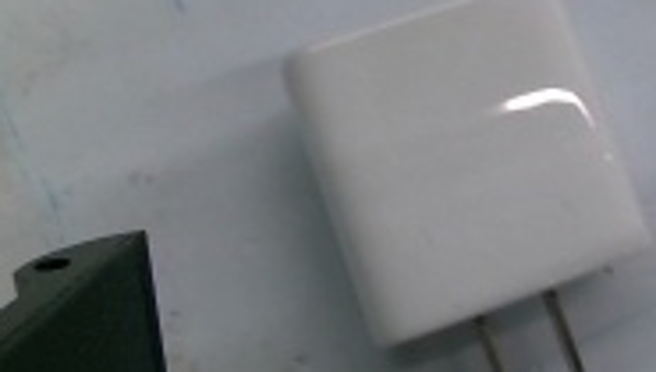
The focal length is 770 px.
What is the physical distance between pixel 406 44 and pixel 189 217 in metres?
0.052

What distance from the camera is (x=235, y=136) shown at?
148 mm

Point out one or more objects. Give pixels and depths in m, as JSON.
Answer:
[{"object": "white wall charger", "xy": [469, 182], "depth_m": 0.118}]

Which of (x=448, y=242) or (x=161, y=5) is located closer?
(x=448, y=242)

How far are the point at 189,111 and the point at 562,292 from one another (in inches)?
3.02

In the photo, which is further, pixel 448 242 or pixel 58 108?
pixel 58 108

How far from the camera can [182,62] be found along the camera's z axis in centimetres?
15.1

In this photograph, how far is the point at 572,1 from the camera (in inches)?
5.84

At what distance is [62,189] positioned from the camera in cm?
14.8

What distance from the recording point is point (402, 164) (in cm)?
12.0

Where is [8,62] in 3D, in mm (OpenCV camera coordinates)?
(-56, -22, 153)

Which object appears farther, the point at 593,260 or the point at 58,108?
the point at 58,108

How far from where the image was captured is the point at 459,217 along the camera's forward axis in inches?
4.62

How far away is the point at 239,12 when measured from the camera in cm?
15.2

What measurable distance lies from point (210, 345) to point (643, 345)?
0.262ft

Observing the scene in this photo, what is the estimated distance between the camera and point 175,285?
144 millimetres

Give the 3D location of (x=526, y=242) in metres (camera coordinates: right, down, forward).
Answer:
(0.031, 0.009, 0.116)

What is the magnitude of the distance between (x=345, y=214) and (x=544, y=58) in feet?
0.131
